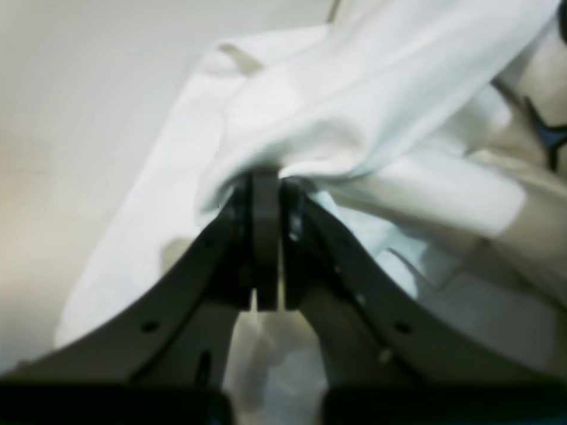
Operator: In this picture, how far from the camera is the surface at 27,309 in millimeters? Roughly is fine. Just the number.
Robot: 147
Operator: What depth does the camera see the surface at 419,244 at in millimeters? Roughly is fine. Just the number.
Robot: 135
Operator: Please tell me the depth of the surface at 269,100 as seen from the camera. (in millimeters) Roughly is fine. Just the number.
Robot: 134
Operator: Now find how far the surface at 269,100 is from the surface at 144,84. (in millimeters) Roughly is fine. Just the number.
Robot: 61
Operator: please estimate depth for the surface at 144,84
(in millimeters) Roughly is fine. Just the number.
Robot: 151
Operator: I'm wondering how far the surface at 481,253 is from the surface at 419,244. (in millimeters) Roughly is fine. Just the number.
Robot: 28
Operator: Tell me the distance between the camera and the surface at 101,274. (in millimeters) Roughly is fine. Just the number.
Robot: 146
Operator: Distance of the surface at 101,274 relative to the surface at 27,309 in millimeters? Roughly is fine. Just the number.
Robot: 36
